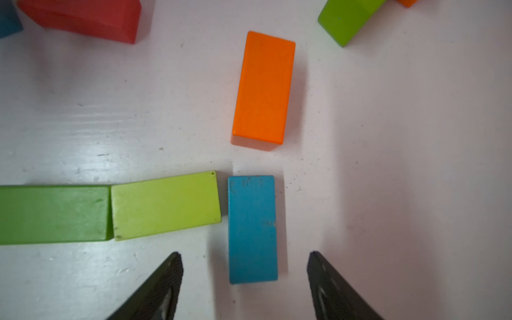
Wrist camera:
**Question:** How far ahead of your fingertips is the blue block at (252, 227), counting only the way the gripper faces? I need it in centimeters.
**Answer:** About 1.7 centimeters.

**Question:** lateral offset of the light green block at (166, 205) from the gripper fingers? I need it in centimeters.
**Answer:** 4.8 centimeters left.

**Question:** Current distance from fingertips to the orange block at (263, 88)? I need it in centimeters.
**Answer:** Around 8.9 centimeters, I'd say.

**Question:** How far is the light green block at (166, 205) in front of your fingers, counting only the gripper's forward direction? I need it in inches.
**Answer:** Approximately 0.8 inches.

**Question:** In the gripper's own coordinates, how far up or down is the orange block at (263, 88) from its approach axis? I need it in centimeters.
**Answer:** Move 7.6 centimeters up.

